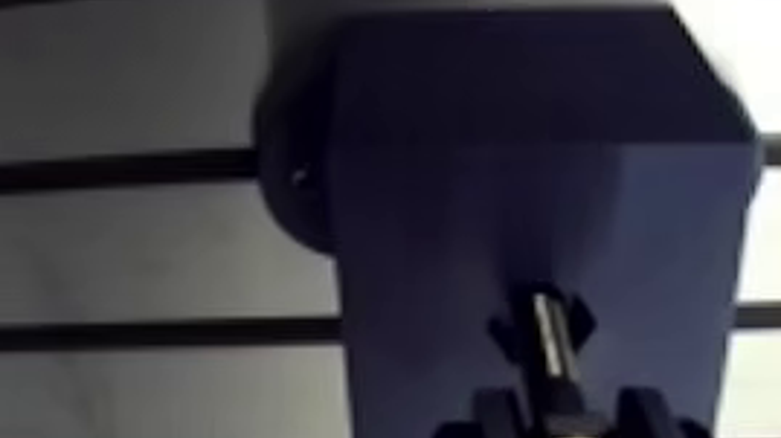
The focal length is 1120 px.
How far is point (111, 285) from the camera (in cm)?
28.9
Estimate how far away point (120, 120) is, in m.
0.261
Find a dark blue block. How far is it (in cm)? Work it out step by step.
Position in the image: (544, 160)
Opposite edges: (334, 253), (746, 203)
Span in pixels = sqrt((746 - 334)^2 + (253 - 203)^2) = 415 px
Physical span ≈ 7.4 cm
Depth = focal length * physical span / span in pixels = 1120 * 7.4 / 415 = 20.0 cm
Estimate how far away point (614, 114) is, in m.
0.195
